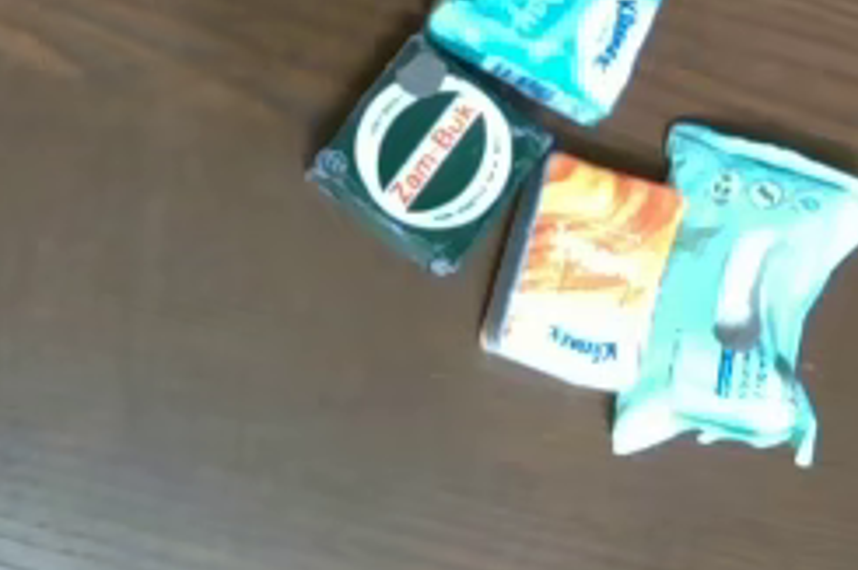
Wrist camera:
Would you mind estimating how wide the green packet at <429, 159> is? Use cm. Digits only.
6.3
